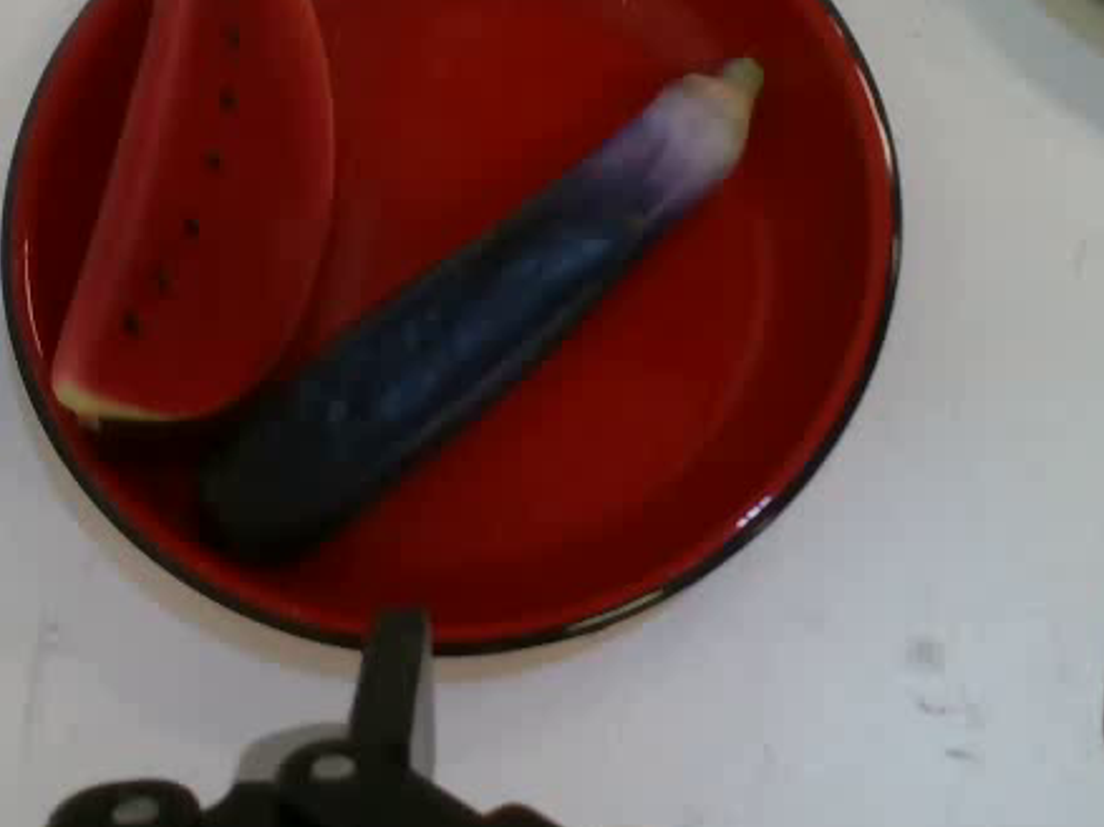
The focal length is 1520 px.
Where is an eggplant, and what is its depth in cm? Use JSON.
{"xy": [321, 445], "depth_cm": 39.0}
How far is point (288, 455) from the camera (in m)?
0.390
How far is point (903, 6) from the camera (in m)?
0.460
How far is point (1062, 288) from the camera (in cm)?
42.8
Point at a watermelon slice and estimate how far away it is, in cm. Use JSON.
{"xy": [205, 255], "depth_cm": 38.8}
